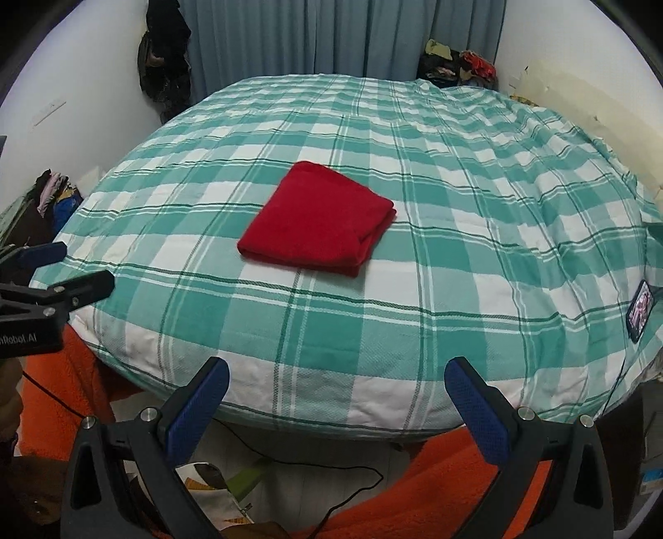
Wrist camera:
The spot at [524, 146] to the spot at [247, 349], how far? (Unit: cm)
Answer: 99
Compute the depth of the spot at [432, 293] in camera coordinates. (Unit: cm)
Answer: 34
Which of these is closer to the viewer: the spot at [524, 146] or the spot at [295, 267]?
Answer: spot at [295, 267]
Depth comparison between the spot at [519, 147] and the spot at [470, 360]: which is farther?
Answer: spot at [519, 147]
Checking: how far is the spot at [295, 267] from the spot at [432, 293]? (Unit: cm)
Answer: 20
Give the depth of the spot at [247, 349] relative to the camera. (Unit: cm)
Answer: 29
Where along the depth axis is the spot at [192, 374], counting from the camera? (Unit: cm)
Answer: 29
